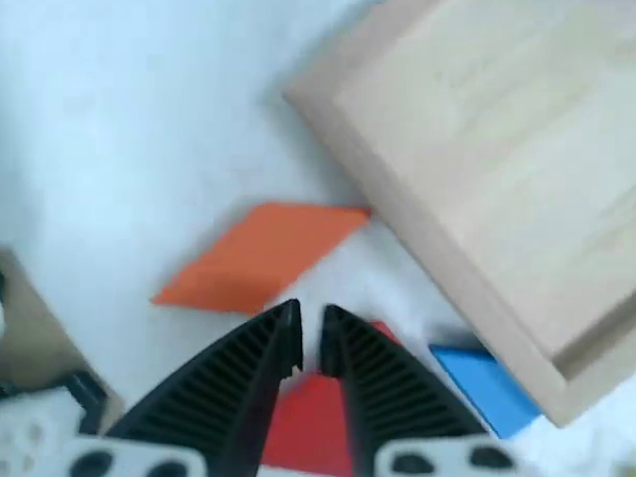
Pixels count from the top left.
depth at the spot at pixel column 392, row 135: 5.9 inches
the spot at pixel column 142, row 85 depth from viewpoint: 6.1 inches
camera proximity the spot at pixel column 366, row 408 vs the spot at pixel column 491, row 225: the spot at pixel column 366, row 408
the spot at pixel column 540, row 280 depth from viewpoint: 5.8 inches
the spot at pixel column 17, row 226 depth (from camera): 6.5 inches
